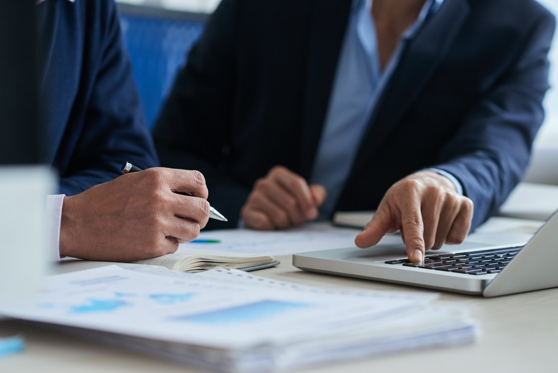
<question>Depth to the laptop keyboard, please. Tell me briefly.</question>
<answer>The laptop keyboard sits about 0.691 m away.</answer>
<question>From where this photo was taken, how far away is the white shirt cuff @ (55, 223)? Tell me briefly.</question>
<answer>Roughly 0.667 m from the viewpoint.</answer>
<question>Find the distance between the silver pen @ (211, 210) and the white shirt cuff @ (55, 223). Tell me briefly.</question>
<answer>0.133 m or so.</answer>
